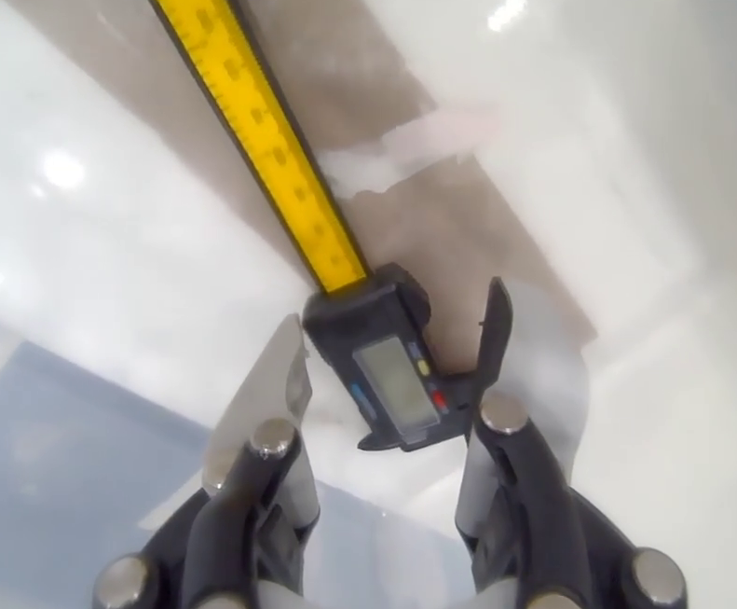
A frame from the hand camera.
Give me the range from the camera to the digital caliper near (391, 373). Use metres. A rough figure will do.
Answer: about 0.13 m
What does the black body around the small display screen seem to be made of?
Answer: Black plastic
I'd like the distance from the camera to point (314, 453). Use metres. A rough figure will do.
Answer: about 0.18 m
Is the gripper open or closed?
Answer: The gripper is open.
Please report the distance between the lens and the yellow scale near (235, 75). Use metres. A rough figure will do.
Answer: about 0.10 m
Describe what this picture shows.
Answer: A digital caliper with a yellow scale lies on a shiny, light-coloured surface between the open fingers of a gripper.
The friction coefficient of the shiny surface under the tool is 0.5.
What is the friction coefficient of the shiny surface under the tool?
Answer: The friction coefficient of the surface is 0.5.
